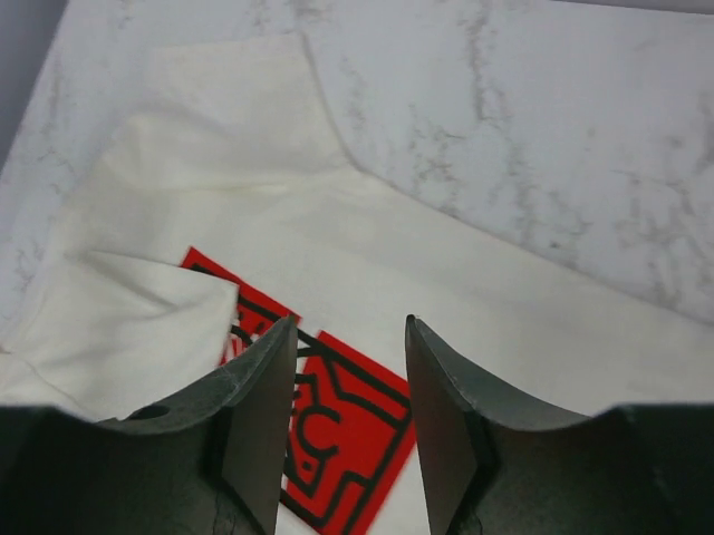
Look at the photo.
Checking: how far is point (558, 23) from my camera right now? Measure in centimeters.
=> 31.3
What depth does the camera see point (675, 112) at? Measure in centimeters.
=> 27.9
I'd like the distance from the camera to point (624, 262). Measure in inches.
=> 10.9
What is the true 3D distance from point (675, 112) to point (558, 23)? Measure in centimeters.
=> 10.3
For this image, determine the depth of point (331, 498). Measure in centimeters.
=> 31.7
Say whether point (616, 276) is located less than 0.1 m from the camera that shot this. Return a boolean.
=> false
